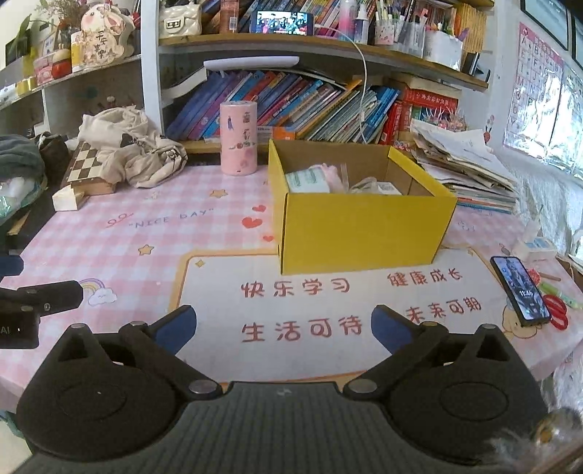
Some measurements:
Query: If you measured straight from the pink cylinder at x=239, y=139 to the spot at x=223, y=295 with a ruler, what would you get?
(A) 0.366 m
(B) 0.212 m
Result: (A) 0.366 m
Query: If you measured straight from the yellow cardboard box at x=364, y=226 to the green-white packet at x=308, y=181 with a ruler, what would you get?
(A) 0.051 m
(B) 0.088 m
(C) 0.030 m
(D) 0.017 m
Result: (B) 0.088 m
Query: If you measured straight from the spot at x=492, y=96 to the spot at x=488, y=207 with a ruler, what would you get?
(A) 0.746 m
(B) 0.364 m
(C) 1.528 m
(D) 3.127 m
Result: (B) 0.364 m
